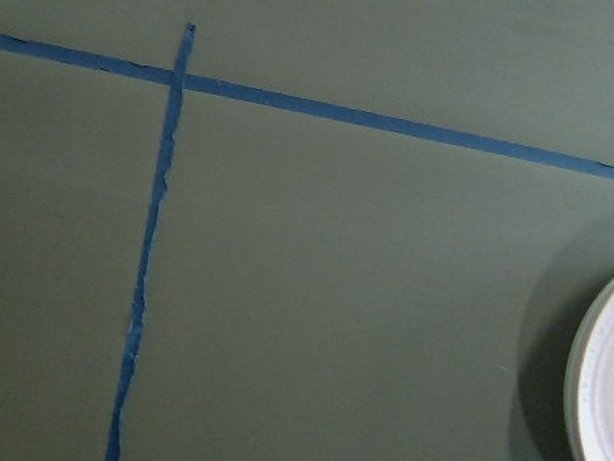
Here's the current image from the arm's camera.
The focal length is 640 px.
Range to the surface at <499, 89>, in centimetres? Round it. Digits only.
46
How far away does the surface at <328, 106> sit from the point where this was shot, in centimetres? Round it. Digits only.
43
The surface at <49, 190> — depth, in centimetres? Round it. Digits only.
40
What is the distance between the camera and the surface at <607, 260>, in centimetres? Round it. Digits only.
46
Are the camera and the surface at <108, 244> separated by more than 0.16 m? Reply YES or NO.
YES.
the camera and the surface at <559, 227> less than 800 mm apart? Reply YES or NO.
YES.
